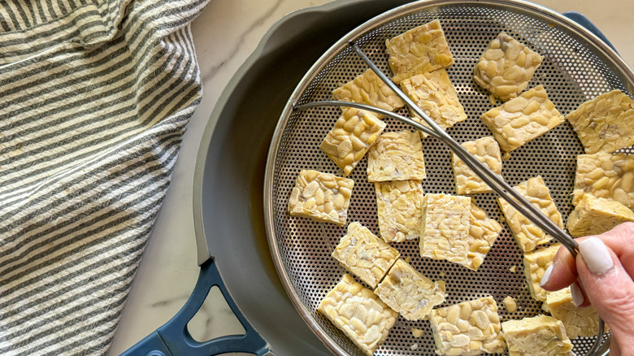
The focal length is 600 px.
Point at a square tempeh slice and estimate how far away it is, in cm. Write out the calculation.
Pixel: (522, 119)
Opposite edges: (492, 132), (553, 105)
Apparent span = √((553 − 492)² + (132 − 105)²) = 67 px
Actual span ≈ 3.9 cm
Distance from the camera = focal length × actual span / apparent span = 600 × 3.9 / 67 = 34.9 cm
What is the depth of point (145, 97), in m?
0.364
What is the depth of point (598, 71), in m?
0.356
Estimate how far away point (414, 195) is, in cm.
35.4
